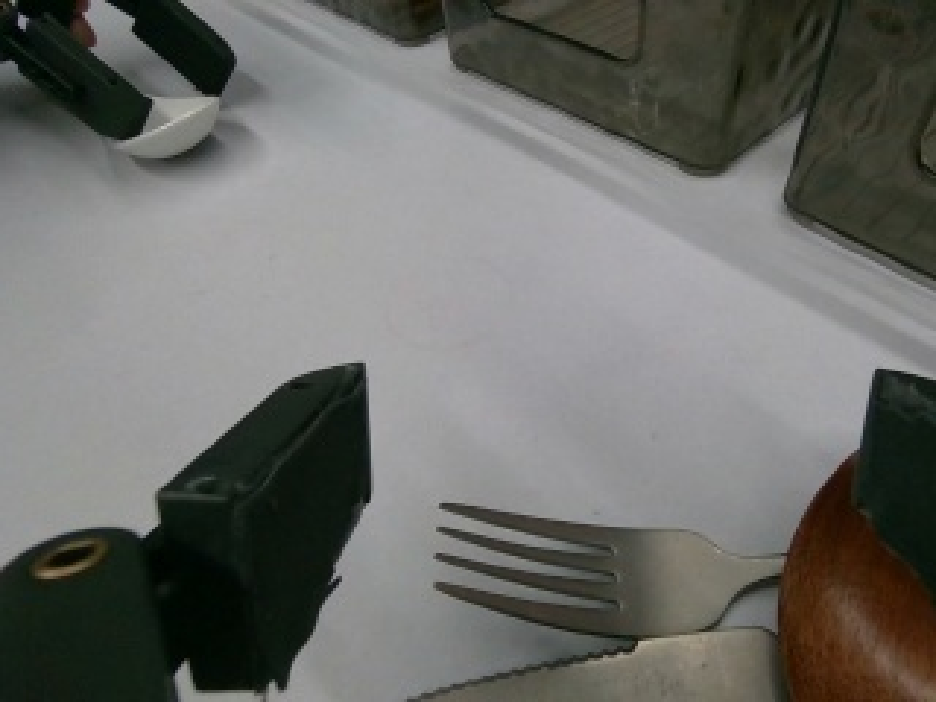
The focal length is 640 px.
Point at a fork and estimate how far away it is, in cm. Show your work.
Location: (665, 586)
Endpoints: (599, 634), (612, 527)
Apparent size = √((612 − 599)² + (634 − 527)²) = 108 px
True size ≈ 2.3 cm
Distance from the camera = focal length × true size ÷ apparent size = 640 × 2.3 ÷ 108 = 13.6 cm
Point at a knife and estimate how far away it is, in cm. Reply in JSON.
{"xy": [721, 665], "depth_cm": 12.1}
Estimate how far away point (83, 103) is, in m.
0.227
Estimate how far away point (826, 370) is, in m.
0.169
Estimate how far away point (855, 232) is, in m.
0.194
